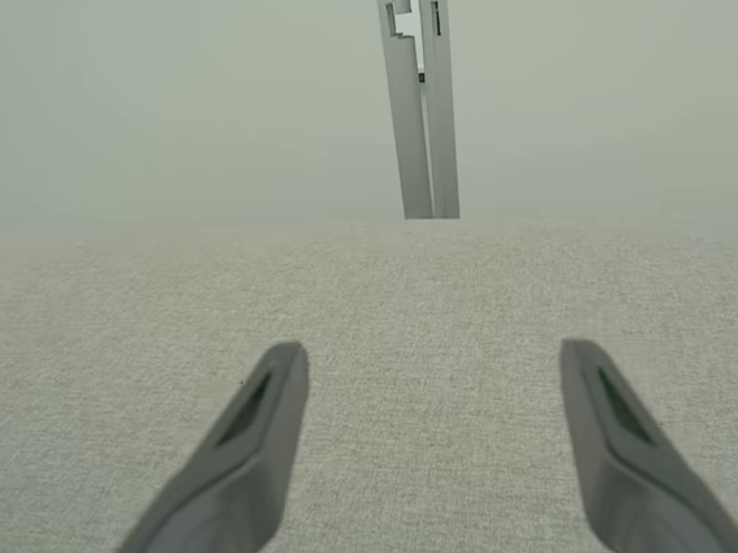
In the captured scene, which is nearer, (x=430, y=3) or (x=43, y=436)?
(x=43, y=436)

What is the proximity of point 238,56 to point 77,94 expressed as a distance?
252 millimetres

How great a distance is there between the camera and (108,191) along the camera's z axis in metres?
0.973

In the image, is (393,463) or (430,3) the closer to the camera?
(393,463)

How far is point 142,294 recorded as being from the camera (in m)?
0.438

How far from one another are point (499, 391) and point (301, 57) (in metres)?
0.618

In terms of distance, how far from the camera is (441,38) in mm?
743

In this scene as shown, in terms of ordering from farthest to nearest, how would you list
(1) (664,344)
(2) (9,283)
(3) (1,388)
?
(2) (9,283) → (3) (1,388) → (1) (664,344)

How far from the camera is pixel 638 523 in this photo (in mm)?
75

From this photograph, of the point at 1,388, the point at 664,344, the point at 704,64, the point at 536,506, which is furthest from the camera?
the point at 704,64

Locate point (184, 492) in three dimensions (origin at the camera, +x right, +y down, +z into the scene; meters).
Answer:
(-0.022, 0.026, 0.078)

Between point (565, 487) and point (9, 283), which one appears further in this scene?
point (9, 283)

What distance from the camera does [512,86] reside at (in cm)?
74.4

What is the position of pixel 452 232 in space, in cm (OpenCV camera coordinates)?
(6.3, -3.3, 48.2)

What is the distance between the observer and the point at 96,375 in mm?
357

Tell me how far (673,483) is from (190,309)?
0.365 m

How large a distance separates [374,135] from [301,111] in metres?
0.099

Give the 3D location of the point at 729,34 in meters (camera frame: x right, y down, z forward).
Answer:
(0.378, -0.254, 0.659)

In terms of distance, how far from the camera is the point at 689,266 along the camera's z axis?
15.16 inches

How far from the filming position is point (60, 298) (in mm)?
454

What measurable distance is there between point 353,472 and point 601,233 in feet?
0.929

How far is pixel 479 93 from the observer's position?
2.484ft

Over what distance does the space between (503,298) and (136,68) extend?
27.06 inches
